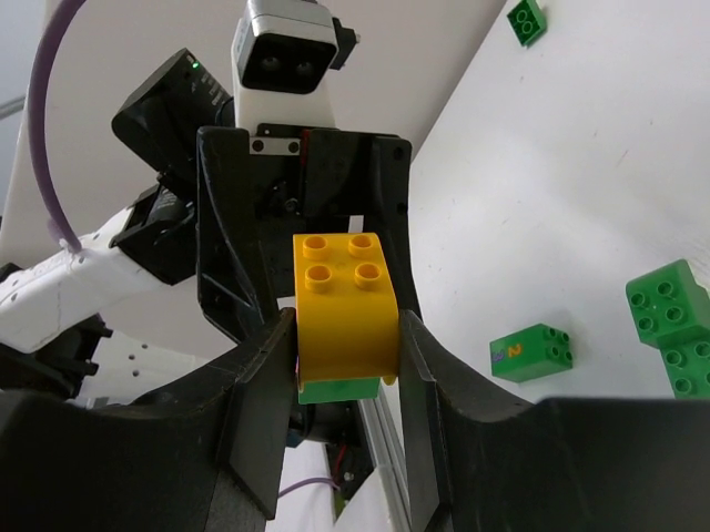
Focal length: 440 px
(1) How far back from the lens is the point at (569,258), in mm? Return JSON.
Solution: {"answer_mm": 383}
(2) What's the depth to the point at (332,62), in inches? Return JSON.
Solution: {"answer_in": 8.9}
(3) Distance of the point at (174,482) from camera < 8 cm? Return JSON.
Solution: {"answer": true}
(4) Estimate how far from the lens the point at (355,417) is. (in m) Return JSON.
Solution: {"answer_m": 0.604}
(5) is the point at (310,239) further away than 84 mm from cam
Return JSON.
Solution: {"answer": true}
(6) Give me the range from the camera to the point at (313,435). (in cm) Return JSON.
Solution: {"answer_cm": 58.3}
